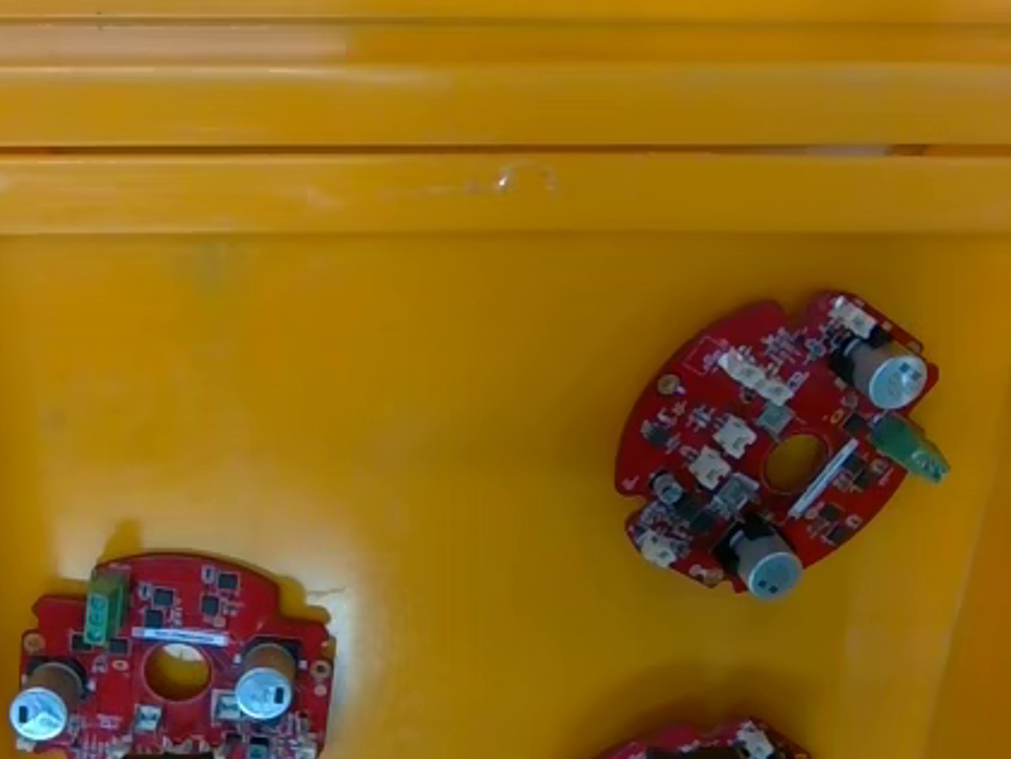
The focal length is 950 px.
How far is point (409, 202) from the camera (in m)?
0.177
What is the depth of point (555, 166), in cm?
17.5
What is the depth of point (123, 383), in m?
0.255
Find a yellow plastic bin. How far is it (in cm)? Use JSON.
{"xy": [390, 258], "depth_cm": 24.5}
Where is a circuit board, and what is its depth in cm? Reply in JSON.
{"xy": [123, 690], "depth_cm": 27.9}
